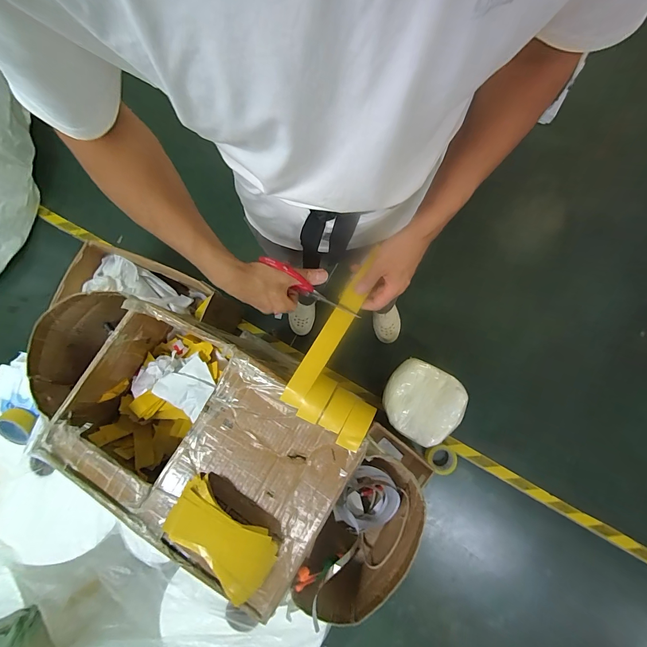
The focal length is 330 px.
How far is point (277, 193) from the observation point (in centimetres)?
39.4

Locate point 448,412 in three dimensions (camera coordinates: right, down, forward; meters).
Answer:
(0.428, 0.306, 1.148)

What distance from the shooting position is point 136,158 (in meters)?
0.383

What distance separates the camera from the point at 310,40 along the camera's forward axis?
0.200m

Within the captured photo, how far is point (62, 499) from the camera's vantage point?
0.853 m

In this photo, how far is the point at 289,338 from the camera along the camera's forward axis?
1.414m

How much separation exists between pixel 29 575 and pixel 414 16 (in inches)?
50.93

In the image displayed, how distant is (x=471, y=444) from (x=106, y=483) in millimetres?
1236

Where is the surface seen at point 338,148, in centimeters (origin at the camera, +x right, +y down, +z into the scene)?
(1.3, -15.3, 29.4)

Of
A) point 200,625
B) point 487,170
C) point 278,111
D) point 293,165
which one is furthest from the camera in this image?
point 200,625

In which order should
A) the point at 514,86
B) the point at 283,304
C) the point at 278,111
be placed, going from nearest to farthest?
the point at 278,111, the point at 514,86, the point at 283,304

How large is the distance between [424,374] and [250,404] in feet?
2.573

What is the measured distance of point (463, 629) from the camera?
1.248 m

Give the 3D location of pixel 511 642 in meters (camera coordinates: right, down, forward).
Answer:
(0.686, 1.163, 1.221)

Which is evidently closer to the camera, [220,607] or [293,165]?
[293,165]

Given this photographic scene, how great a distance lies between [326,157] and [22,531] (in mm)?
1135

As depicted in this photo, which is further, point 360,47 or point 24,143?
point 24,143

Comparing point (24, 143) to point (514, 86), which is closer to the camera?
point (514, 86)

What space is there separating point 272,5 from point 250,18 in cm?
1.5

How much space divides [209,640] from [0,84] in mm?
1886

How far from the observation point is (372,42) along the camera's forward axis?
205mm

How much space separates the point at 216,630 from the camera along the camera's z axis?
797 mm

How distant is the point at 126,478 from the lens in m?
0.525
